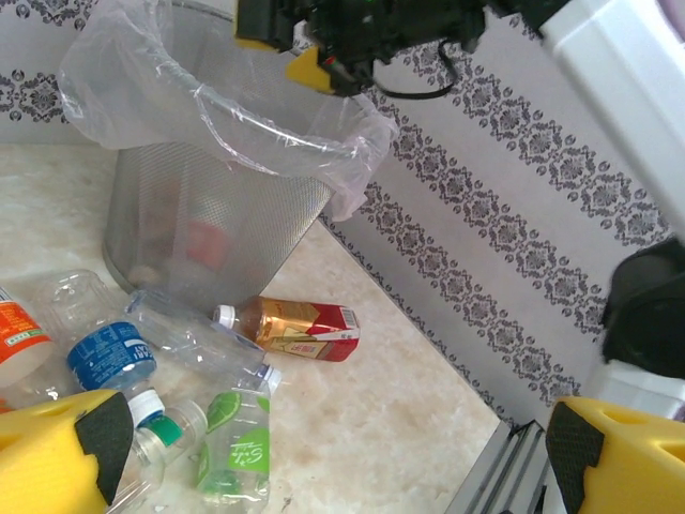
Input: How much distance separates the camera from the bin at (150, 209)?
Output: Around 0.413 metres.
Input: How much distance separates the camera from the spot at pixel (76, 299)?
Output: Around 0.403 metres.
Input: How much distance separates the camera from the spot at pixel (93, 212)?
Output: Around 0.545 metres.
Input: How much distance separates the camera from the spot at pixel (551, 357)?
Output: Around 0.676 metres.
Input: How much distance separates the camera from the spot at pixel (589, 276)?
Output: Around 0.622 metres.
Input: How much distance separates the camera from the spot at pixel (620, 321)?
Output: Around 0.279 metres.
